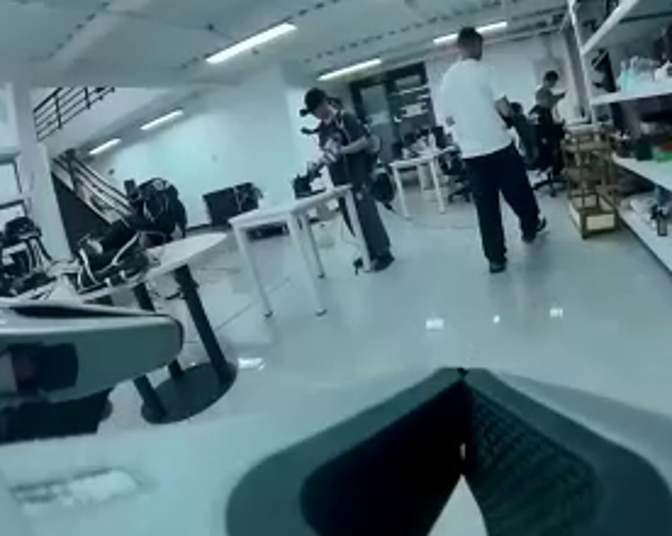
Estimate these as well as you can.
the spot at <266, 369> distance to camera - 2.10m
the spot at <256, 137> depth from viewpoint - 4.98m
the spot at <183, 49> depth from viewpoint - 4.03m
distance from camera to the spot at <478, 120> - 2.09m
